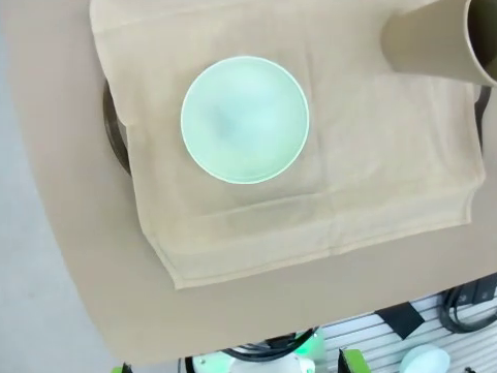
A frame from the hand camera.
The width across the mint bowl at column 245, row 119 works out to 0.116 metres.
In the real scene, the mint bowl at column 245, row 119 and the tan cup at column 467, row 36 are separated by 0.202 metres, point to point.
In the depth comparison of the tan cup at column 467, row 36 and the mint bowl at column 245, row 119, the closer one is the tan cup.
